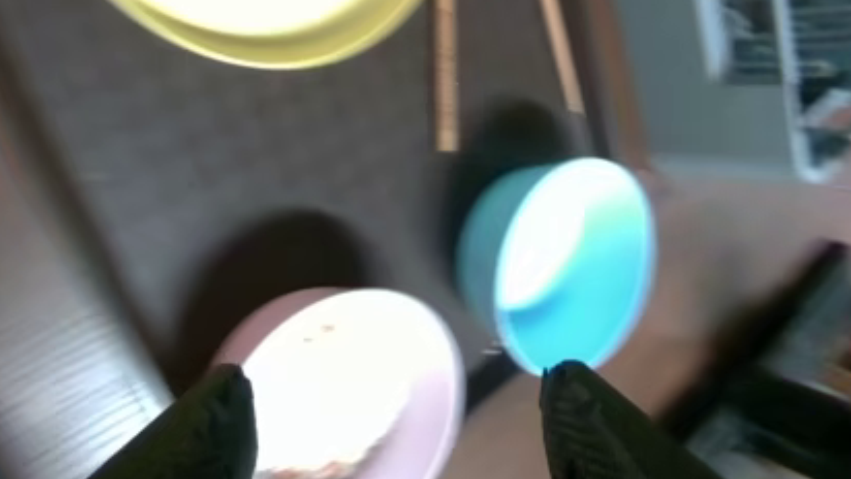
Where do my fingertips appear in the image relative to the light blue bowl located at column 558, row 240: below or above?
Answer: Below
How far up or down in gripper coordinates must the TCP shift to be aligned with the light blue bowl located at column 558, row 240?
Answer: Down by 14.9 cm
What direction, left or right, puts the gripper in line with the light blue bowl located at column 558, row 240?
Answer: Right
